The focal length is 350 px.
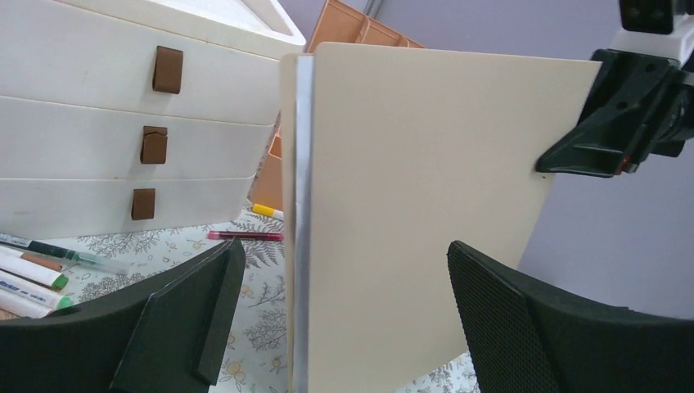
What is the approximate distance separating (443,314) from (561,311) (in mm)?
269

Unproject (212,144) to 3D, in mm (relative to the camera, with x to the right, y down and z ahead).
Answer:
(-146, -60, 376)

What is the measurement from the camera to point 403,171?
0.739 ft

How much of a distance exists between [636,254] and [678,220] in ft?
0.29

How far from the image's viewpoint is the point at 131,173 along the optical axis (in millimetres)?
345

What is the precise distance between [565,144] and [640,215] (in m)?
0.52

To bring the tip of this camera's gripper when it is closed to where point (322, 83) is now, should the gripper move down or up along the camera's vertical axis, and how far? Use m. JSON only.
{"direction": "up", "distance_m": 0.077}

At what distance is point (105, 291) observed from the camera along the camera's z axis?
0.33m

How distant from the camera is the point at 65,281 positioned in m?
0.32

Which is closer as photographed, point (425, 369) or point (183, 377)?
point (183, 377)

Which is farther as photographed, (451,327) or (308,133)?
(451,327)

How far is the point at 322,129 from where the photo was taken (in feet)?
0.61

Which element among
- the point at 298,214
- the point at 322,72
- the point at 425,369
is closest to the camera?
the point at 322,72

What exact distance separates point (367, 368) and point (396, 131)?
204 mm

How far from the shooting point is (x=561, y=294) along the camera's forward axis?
0.09m

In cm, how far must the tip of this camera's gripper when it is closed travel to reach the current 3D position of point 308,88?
8.0

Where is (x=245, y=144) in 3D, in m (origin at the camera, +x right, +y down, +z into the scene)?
(-0.117, -0.064, 0.401)

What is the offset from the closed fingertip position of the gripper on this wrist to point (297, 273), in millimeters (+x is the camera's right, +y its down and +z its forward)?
(-29, 26, 68)

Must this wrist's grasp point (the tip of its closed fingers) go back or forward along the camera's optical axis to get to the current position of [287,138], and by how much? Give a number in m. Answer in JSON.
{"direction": "forward", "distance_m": 0.039}

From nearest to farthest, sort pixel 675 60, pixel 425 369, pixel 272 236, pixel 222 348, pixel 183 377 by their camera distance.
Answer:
1. pixel 183 377
2. pixel 222 348
3. pixel 675 60
4. pixel 425 369
5. pixel 272 236

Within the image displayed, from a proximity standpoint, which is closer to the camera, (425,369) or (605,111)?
(605,111)

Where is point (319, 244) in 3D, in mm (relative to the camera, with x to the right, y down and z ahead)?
(-18, 27, 216)

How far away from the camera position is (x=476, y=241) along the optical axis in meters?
0.30

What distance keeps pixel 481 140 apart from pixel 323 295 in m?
0.15

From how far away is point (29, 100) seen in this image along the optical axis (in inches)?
10.27

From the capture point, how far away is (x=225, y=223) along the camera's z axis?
18.61 inches

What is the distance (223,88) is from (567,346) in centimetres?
34.6
